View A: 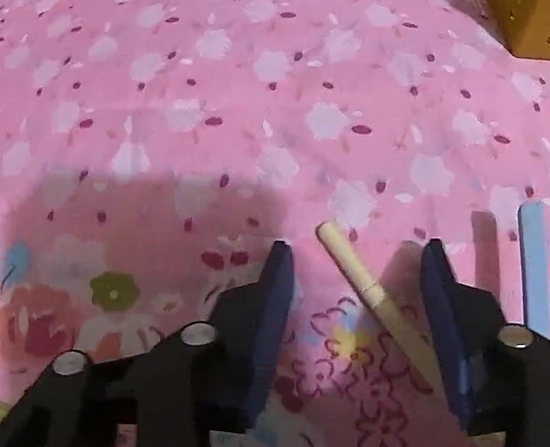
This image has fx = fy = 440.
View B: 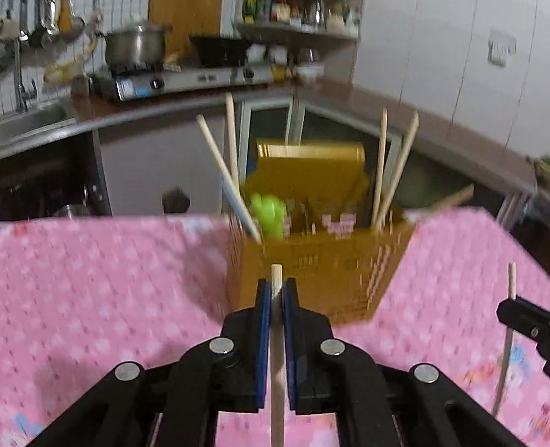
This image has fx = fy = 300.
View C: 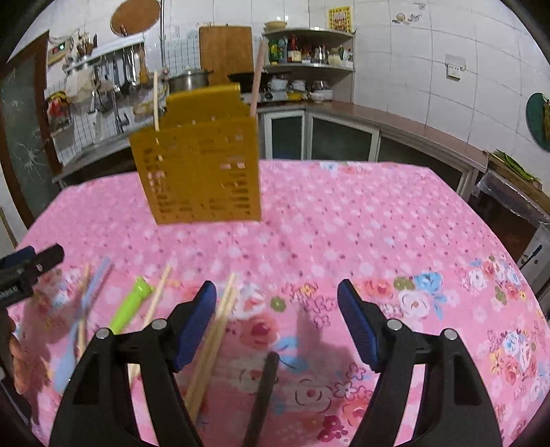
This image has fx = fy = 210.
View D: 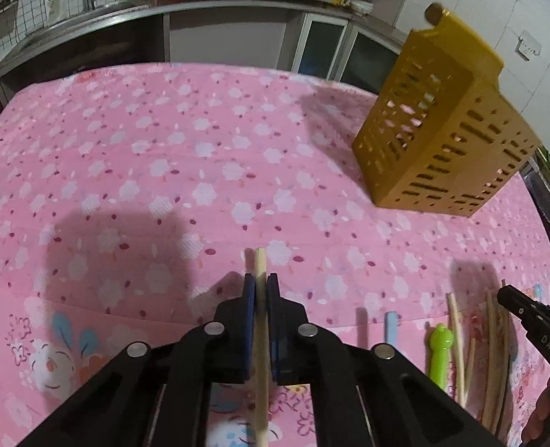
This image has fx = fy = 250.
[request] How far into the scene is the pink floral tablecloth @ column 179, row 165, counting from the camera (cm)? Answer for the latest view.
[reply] 16.4 centimetres
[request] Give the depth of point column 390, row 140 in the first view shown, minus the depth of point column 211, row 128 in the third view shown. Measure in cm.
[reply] -4.9 centimetres
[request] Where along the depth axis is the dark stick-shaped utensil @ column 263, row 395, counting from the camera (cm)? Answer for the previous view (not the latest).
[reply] 11.4 centimetres
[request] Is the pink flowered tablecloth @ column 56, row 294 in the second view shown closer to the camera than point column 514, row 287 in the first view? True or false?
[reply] false
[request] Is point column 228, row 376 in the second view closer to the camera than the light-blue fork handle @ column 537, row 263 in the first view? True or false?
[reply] true
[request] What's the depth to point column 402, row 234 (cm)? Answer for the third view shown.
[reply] 24.3 centimetres
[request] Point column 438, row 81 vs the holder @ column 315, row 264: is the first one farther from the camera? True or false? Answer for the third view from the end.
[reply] true
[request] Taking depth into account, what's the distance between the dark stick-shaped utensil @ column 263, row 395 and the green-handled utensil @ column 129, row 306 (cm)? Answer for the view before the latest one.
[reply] 14.3 centimetres
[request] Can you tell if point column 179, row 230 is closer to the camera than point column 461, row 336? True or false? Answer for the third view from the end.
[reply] false
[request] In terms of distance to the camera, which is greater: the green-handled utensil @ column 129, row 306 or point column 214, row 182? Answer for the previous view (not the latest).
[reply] point column 214, row 182
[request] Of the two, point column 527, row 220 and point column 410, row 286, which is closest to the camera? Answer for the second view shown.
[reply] point column 410, row 286
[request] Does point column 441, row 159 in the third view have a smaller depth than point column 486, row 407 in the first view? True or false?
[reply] false
